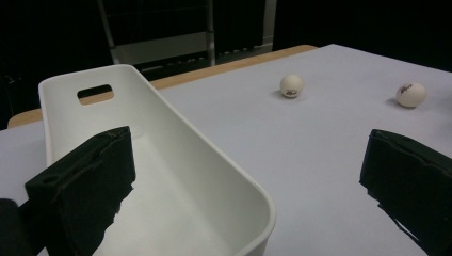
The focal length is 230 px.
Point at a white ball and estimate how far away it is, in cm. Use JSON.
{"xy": [412, 92], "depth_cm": 36.4}
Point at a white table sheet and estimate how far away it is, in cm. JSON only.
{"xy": [294, 140], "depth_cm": 31.6}
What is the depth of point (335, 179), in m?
0.26
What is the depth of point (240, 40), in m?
2.63
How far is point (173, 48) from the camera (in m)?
1.83
